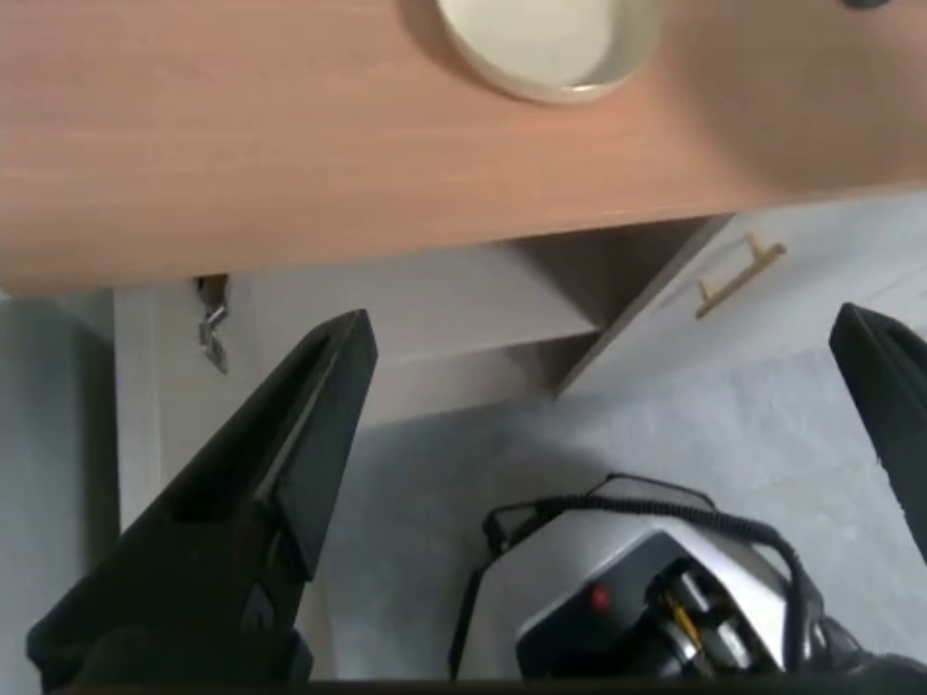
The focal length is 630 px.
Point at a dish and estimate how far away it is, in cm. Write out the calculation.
Position in the image: (547, 39)
Edges: (458, 52), (649, 52)
Span in the image = 649 - 458 = 191 px
Physical span ~ 11.7 cm
Depth = focal length * physical span / span in the image = 630 * 11.7 / 191 = 38.6 cm
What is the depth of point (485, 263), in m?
0.750
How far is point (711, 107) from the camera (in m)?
0.424
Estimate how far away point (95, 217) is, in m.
0.308
